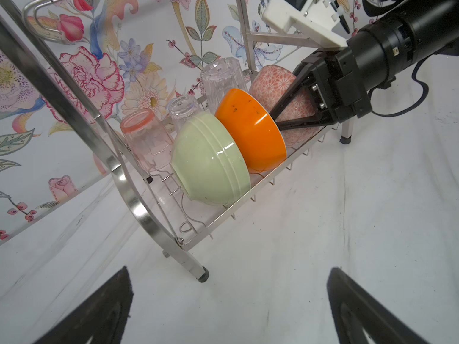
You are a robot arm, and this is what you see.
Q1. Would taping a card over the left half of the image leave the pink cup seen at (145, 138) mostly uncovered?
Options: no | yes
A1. no

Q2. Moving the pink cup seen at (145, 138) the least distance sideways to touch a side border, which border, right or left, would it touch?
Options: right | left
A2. left

